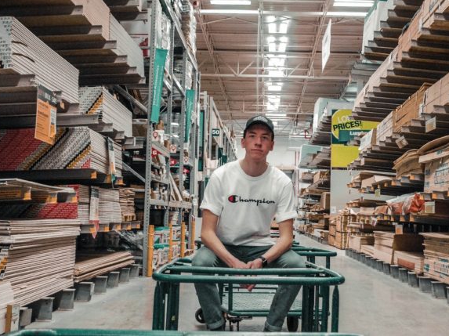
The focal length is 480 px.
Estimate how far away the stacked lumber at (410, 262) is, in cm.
614.1
